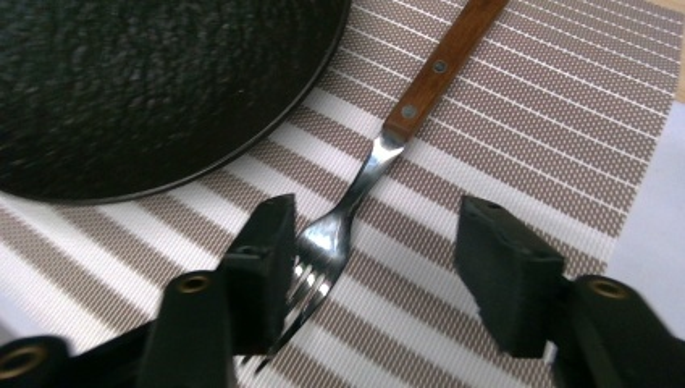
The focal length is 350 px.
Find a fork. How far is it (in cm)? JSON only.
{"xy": [323, 236], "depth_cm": 14.7}
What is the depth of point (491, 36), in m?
0.172
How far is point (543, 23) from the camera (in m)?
0.172
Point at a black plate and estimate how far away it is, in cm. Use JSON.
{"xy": [149, 84], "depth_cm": 16.5}
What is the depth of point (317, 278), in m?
0.144
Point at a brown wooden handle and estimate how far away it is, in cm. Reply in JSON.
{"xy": [462, 42], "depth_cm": 16.2}
